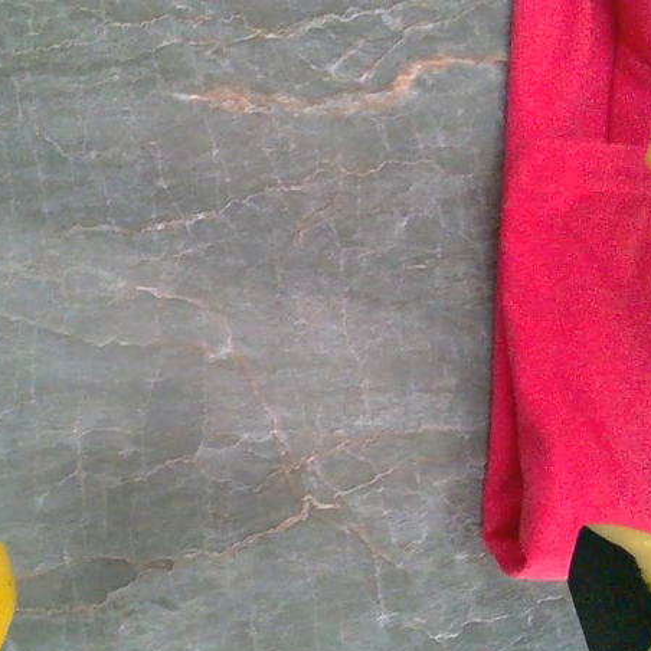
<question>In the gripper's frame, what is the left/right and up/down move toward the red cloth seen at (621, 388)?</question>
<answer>13.9 cm right and 4.6 cm down.</answer>
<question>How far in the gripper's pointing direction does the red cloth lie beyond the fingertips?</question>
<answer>13.8 cm.</answer>
